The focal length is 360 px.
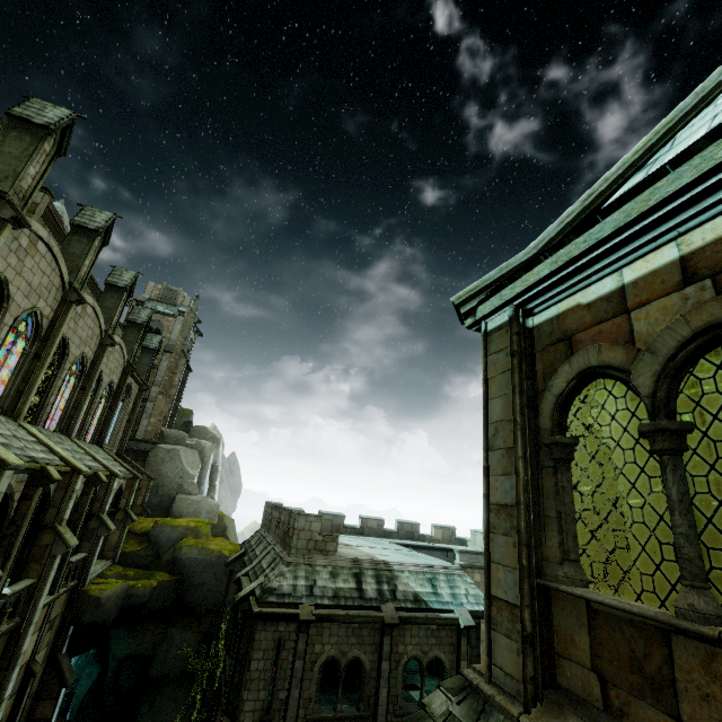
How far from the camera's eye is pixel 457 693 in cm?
348

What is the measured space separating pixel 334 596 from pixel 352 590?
0.92 meters

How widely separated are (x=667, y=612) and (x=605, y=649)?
22.9 inches

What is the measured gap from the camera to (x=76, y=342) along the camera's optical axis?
773 inches

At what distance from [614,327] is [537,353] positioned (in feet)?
2.88

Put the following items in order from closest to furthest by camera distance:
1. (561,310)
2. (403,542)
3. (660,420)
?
(660,420)
(561,310)
(403,542)

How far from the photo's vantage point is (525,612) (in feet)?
10.5

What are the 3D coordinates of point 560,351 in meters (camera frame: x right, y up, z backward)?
(2.06, 0.10, -3.74)

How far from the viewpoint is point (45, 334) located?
54.2 ft

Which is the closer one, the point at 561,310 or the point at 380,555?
the point at 561,310

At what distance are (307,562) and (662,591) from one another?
50.7 feet

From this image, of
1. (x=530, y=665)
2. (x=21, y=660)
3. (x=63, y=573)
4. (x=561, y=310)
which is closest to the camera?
(x=530, y=665)

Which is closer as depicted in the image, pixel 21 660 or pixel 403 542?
pixel 21 660

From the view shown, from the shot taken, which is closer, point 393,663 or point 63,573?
point 393,663

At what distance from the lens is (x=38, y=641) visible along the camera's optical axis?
15914 mm

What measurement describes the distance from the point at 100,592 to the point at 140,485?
13133mm

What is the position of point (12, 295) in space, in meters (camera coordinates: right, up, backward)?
(-13.35, 2.53, -13.85)

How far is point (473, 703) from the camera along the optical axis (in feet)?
11.0

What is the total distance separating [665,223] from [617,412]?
2669 mm

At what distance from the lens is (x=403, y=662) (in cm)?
1570

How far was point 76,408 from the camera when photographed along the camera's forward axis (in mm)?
21047

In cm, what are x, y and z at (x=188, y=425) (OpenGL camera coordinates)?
(-2182, -823, -4578)

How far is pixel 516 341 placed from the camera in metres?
4.16
